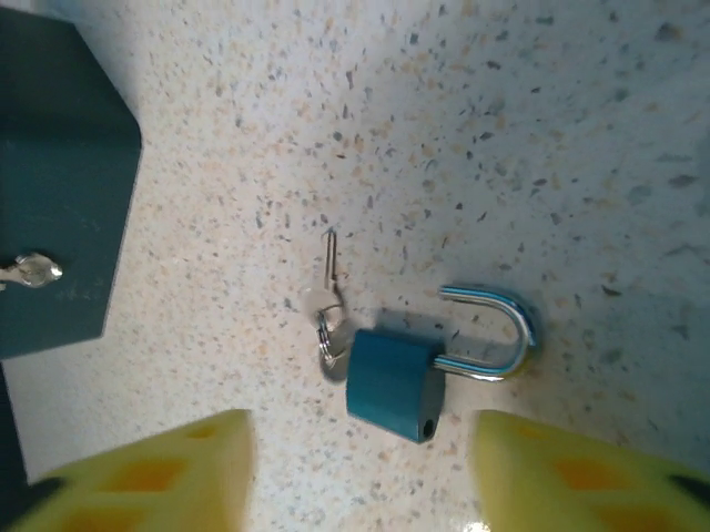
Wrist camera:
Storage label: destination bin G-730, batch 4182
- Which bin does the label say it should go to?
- It should go to bin G-730.
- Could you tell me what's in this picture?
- An open blue-green padlock lies beside a small ring of keys on a pale speckled surface, with a dark box-like object at the left and yellow and orange gripper fingers at the bottom.
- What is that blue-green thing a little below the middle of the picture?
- An open padlock
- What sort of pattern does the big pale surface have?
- It is speckled with small grey, brown and tan flecks.
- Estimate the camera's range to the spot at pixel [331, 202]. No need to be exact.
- 5 inches.
